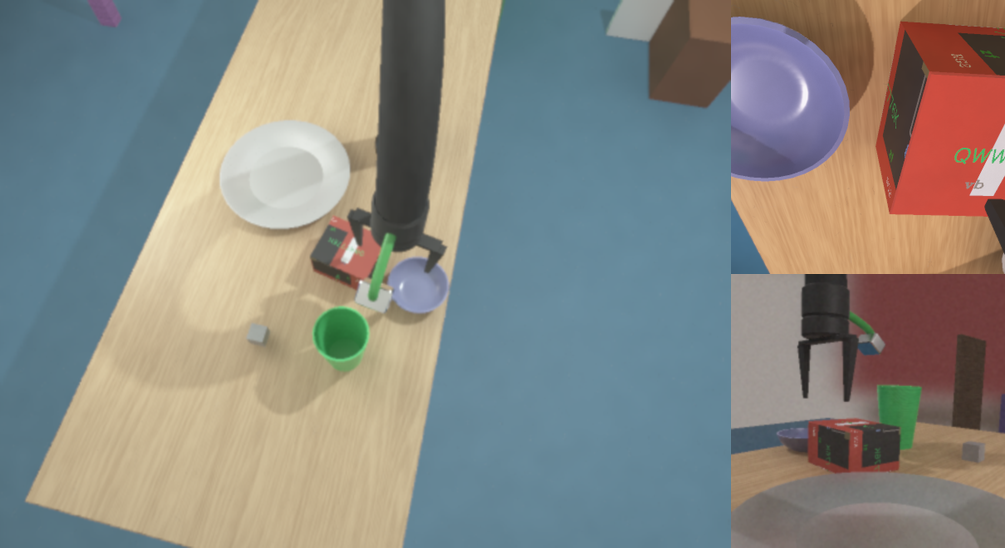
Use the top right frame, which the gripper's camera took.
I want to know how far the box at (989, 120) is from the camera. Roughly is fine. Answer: 15 cm
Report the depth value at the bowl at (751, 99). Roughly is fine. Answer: 19 cm
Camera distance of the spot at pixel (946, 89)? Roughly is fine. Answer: 13 cm
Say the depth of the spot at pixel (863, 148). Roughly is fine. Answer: 23 cm
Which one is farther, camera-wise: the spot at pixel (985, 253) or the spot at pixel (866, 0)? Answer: the spot at pixel (985, 253)
